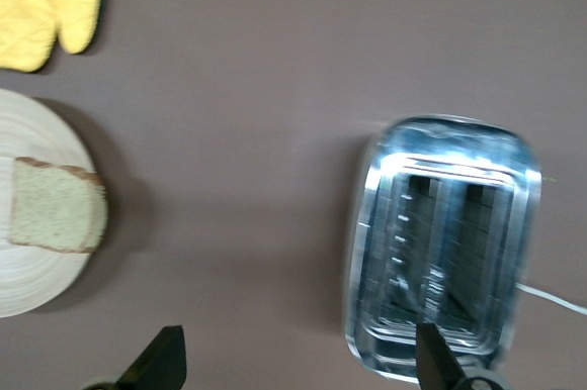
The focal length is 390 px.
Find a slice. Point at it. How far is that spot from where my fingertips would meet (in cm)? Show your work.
Where the fingertips would meet: pixel (300, 330), depth ≈ 16.4 cm
Slice: pixel (59, 207), depth ≈ 49.4 cm
Ahead = object depth − fingertip depth = 49.4 − 16.4 = 33.0 cm
Right of the fingertips ≈ -32.9 cm
Down from the fingertips ≈ -3.5 cm
Straight-line distance = √(ahead² + right² + down²) = √(33.0² + (-32.9)² + (-3.5)²) = 46.7 cm
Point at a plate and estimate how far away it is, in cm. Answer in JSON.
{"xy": [34, 273], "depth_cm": 52.3}
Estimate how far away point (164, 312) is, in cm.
55.0
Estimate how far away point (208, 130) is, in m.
0.534
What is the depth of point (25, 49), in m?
0.521
